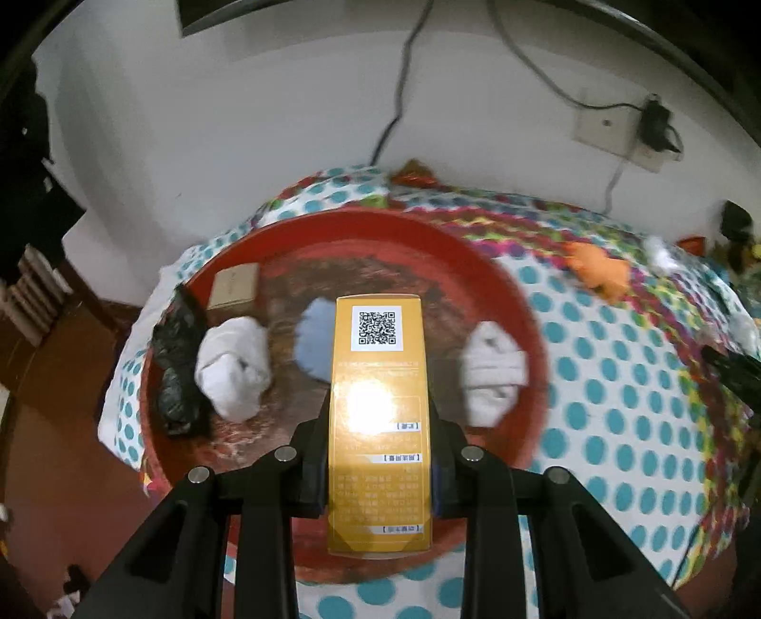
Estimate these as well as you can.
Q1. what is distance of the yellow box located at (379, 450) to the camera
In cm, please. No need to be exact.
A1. The yellow box located at (379, 450) sits 8 cm from the camera.

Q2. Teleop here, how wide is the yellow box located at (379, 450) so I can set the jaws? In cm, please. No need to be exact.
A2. The real width of the yellow box located at (379, 450) is roughly 3 cm.

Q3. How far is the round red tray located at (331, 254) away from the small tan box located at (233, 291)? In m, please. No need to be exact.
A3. The estimated distance from the small tan box located at (233, 291) to the round red tray located at (331, 254) is 0.12 m.

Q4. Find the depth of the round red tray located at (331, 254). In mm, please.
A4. From the lens, the round red tray located at (331, 254) is about 310 mm away.

